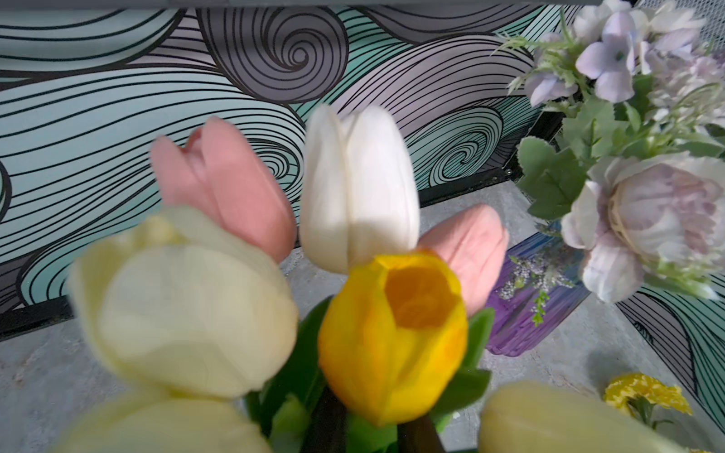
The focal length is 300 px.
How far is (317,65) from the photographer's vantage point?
0.963ft

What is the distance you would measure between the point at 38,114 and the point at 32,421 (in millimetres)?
260

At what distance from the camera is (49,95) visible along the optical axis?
225mm

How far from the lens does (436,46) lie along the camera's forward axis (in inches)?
12.98

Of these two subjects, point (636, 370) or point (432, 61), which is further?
point (636, 370)

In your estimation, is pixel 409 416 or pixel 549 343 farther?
pixel 549 343

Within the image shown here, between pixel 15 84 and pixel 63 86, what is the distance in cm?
2.4

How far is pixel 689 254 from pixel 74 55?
366mm

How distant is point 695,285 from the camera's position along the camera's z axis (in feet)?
0.411

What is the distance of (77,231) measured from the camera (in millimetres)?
319

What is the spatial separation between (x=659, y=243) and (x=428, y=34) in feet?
0.915

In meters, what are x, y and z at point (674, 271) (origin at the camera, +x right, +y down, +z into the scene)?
(0.132, 0.018, 0.125)

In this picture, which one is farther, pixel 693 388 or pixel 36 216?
pixel 693 388

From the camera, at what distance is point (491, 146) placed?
0.532 meters

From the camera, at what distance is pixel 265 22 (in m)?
0.249

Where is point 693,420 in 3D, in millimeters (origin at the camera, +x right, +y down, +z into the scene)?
(407, 222, 367)

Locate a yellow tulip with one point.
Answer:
[392, 337]

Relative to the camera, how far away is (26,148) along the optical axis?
9.66 inches
